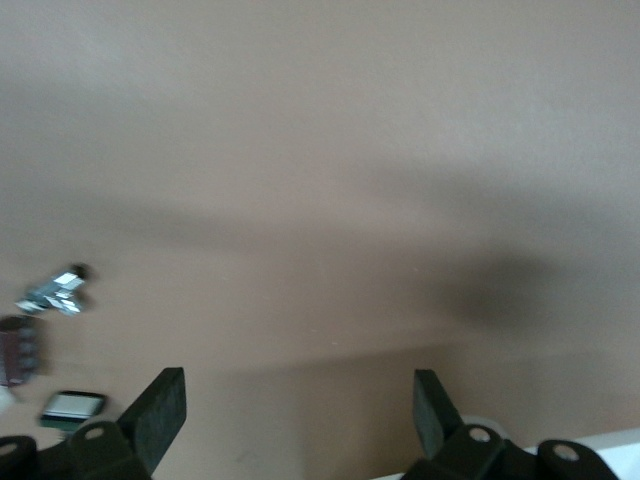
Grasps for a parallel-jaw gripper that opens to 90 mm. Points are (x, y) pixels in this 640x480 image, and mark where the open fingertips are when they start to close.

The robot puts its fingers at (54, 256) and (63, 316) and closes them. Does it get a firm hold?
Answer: Yes

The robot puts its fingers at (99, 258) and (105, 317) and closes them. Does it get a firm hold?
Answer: No

